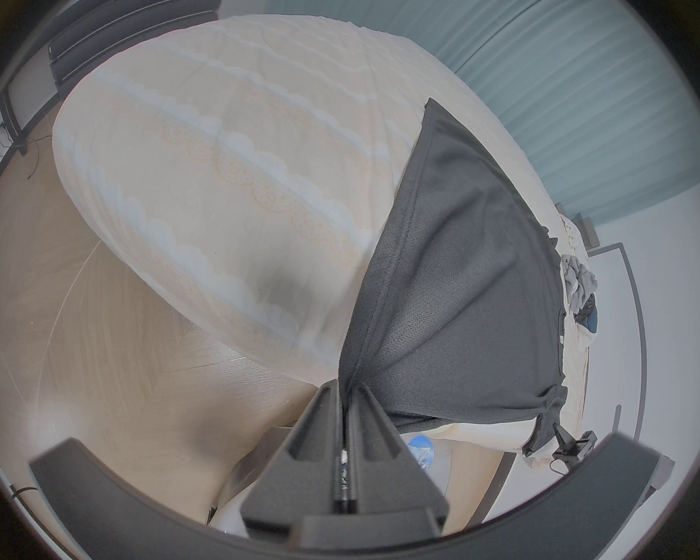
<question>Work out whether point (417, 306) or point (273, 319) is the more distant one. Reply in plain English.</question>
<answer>Probably point (417, 306).</answer>
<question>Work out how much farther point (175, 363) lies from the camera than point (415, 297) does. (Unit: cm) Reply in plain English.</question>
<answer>It's 21.9 cm farther away.</answer>
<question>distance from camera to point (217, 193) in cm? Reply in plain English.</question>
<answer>Its depth is about 9.6 cm.</answer>
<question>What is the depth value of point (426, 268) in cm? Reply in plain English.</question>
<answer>Its depth is about 14.5 cm.</answer>
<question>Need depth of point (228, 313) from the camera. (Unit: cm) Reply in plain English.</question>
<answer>That's 10.4 cm.</answer>
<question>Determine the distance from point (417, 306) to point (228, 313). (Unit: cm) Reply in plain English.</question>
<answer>Around 12.3 cm.</answer>
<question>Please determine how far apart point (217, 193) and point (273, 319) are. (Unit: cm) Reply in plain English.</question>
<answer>That's roughly 8.2 cm.</answer>
